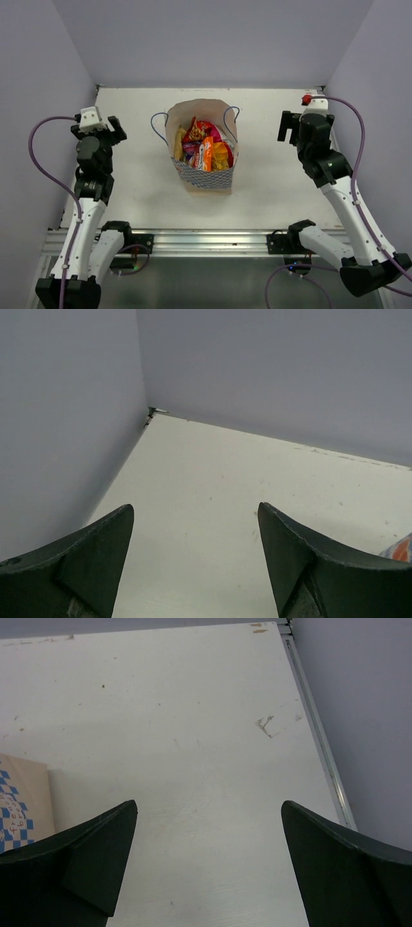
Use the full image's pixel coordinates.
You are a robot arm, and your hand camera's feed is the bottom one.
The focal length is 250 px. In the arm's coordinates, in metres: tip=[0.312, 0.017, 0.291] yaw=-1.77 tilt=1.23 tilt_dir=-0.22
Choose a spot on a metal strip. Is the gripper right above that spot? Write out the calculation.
Metal strip: pixel (324, 760)
Spot straight below the gripper: (198, 846)
Gap right in the image ≈ 0.240 m
Gap up in the image ≈ 0.166 m
Image right, in the arm's axes = (cos(yaw), sin(yaw)) = (cos(-1.77), sin(-1.77)) = (-0.198, -0.980)
Image up, in the arm's axes = (-sin(yaw), cos(yaw)) = (0.980, -0.198)
Move = gap right * image right + gap up * image up = 0.240 * (-0.198, -0.980) + 0.166 * (0.980, -0.198) = (0.115, -0.268) m
Goal = tip + move = (0.312, 0.017) + (0.115, -0.268) = (0.427, -0.251) m
Length of the move = sqrt(0.115^2 + (-0.268)^2) = 0.292 m
Lined up (within 0.02 m)? 0.292 >= 0.02, so no
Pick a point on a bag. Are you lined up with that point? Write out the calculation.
Bag: pixel (24, 803)
Spot straight below the gripper: (198, 846)
Gap right in the image ≈ -0.222 m
Gap up in the image ≈ 0.041 m
Image right, in the arm's axes = (cos(yaw), sin(yaw)) = (cos(-1.77), sin(-1.77)) = (-0.198, -0.980)
Image up, in the arm's axes = (-sin(yaw), cos(yaw)) = (0.980, -0.198)
Move = gap right * image right + gap up * image up = -0.222 * (-0.198, -0.980) + 0.041 * (0.980, -0.198) = (0.084, 0.209) m
Goal = tip + move = (0.312, 0.017) + (0.084, 0.209) = (0.396, 0.226) m
Length of the move = sqrt(0.084^2 + 0.209^2) = 0.225 m
Lined up (within 0.02 m)? 0.225 >= 0.02, so no
